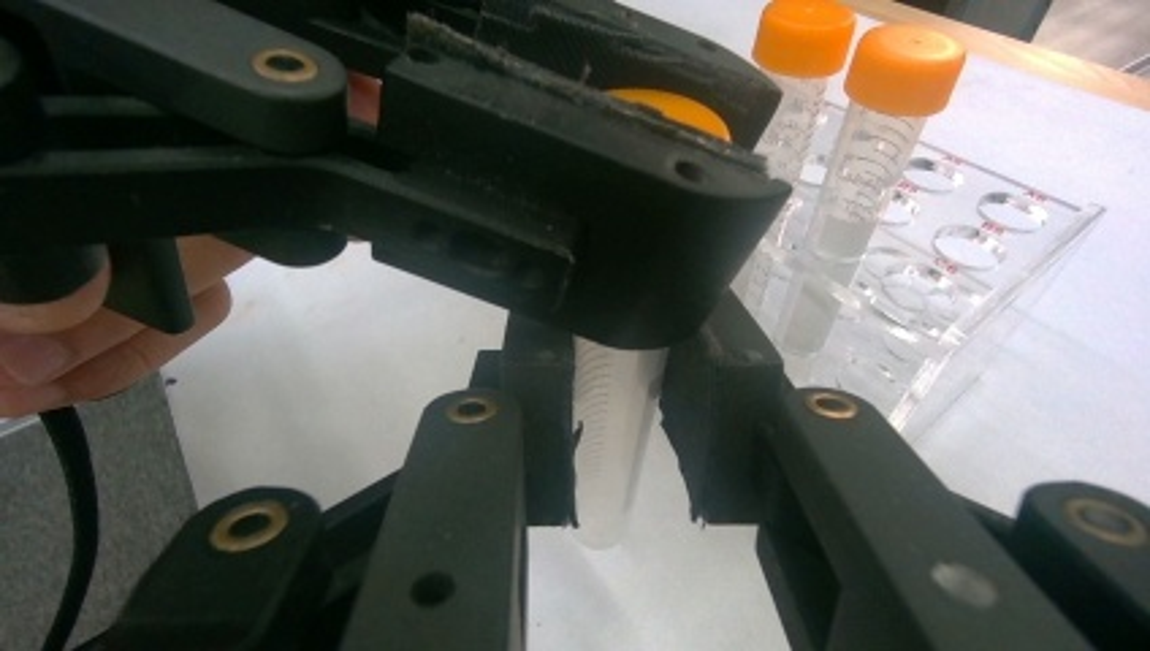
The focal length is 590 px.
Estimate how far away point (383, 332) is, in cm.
23.4
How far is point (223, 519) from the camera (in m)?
0.063
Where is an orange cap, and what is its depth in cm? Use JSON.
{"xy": [907, 61], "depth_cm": 11.5}
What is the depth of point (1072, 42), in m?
2.017
